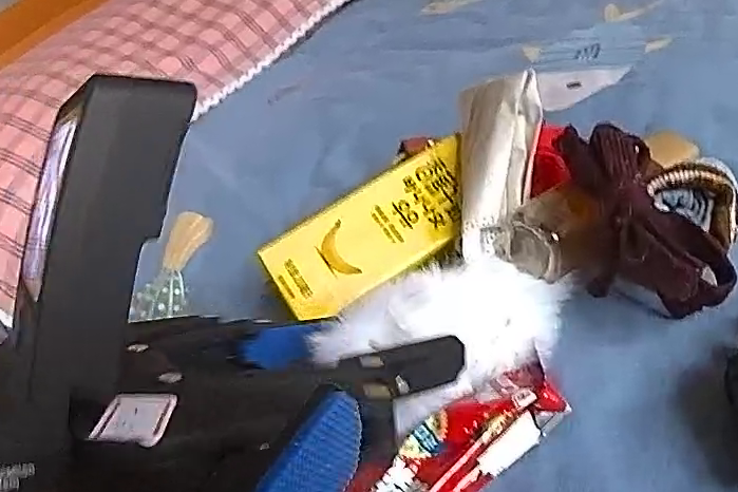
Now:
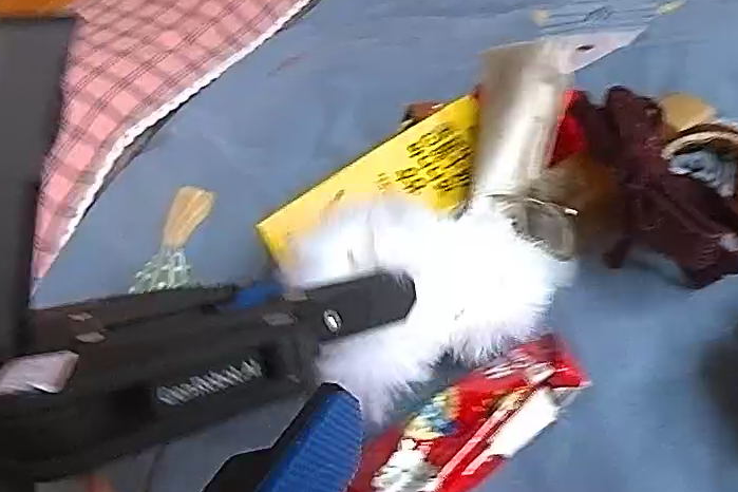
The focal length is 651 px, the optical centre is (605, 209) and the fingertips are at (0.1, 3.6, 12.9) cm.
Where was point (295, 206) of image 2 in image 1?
[294, 235]
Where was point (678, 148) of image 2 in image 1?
[662, 185]
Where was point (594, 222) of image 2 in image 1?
[579, 251]
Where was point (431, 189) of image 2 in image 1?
[424, 222]
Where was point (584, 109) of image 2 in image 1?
[573, 144]
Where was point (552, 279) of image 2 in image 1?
[542, 315]
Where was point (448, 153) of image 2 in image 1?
[441, 187]
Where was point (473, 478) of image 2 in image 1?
out of view
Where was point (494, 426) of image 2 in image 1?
[482, 447]
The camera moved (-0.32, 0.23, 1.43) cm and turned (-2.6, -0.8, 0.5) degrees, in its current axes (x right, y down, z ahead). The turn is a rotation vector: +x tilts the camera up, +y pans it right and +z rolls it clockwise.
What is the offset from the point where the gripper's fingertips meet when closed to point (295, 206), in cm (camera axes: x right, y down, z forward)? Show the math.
In image 1: (294, 235)
Lens distortion: too large to triangulate
Estimated depth ≈ 26.5 cm
Right of the camera ≈ -13.8 cm
Down from the camera ≈ -0.1 cm
From the fingertips = (right, down, depth) - fingertips = (-13.8, -0.1, 26.5) - (0.1, 3.6, 12.9) = (-13.9, -3.7, 13.6) cm
Between the fingers? no
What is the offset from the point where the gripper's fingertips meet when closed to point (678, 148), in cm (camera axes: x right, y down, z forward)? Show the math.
In image 1: (662, 185)
Lens distortion: small
Without the rotation = (662, 185) rotated by (2.6, 0.8, -0.5) degrees = (671, 155)
Disparity in x = 671 - 678 = -7 px, too small to triangulate
Estimated depth ≈ 26.1 cm
Right of the camera = (x - centre x) × depth / focal length = (678 - 605) × 26.1 / 651 = 2.9 cm
Down from the camera = (y - centre y) × depth / focal length = (148 - 209) × 26.1 / 651 = -2.4 cm
From the fingertips = (right, down, depth) - fingertips = (2.9, -2.4, 26.1) - (0.1, 3.6, 12.9) = (2.8, -6.0, 13.2) cm
Between the fingers? no
